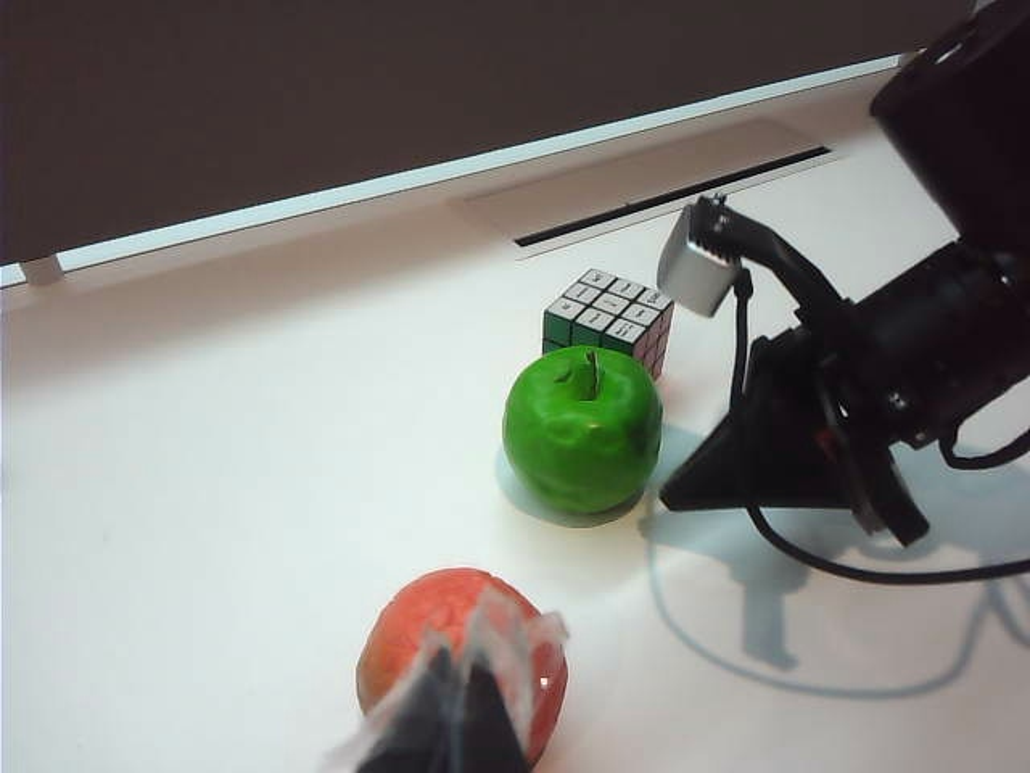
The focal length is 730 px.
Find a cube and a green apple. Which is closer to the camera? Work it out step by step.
Cube: at (609, 313), depth: about 41.0 cm
Green apple: at (585, 406), depth: about 33.9 cm
Compare the depths: 33.9 < 41.0
Answer: green apple
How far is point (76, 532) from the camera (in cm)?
35.8
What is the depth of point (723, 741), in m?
0.288
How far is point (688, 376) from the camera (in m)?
0.460
